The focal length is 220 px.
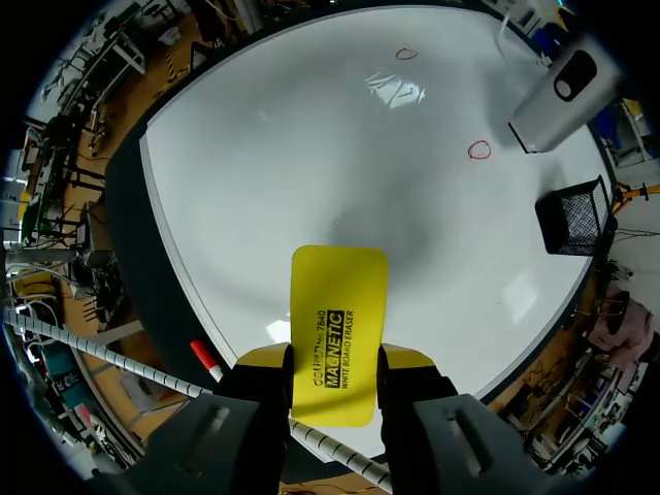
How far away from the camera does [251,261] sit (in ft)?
0.63

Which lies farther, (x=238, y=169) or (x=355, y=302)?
(x=238, y=169)

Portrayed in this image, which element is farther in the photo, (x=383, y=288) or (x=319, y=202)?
(x=319, y=202)

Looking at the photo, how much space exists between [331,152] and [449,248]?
144 mm

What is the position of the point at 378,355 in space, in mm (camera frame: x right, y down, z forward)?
(22, 51, 99)

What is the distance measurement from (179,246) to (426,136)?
28.8 cm

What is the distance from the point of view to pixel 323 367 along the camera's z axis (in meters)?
0.10

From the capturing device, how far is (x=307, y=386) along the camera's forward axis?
9.9cm

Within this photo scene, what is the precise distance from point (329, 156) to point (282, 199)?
6.0 centimetres

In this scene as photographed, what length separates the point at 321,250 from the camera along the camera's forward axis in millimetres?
102

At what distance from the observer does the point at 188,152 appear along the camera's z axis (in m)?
0.20

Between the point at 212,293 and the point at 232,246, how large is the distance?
54mm

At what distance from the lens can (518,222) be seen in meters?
0.18

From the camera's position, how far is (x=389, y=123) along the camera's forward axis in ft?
0.62

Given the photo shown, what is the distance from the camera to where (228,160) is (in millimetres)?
194

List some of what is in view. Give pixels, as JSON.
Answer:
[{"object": "black mesh basket", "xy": [574, 213]}]

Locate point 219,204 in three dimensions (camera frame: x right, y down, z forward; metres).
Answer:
(-0.117, -0.048, 0.194)
